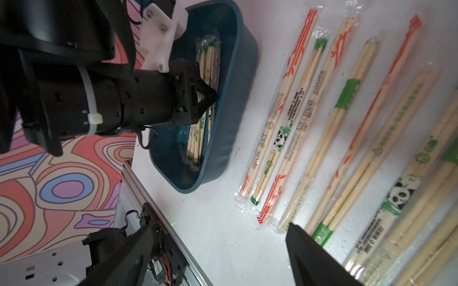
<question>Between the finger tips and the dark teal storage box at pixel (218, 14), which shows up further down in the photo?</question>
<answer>the finger tips</answer>
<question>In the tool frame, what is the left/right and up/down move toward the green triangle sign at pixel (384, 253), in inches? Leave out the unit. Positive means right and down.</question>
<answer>(5.5, 2.1)</answer>
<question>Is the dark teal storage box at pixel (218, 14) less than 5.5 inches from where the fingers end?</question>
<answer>nope</answer>
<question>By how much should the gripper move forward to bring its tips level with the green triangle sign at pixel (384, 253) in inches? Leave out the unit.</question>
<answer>0.9</answer>
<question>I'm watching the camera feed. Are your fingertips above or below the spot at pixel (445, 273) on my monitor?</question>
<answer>above</answer>
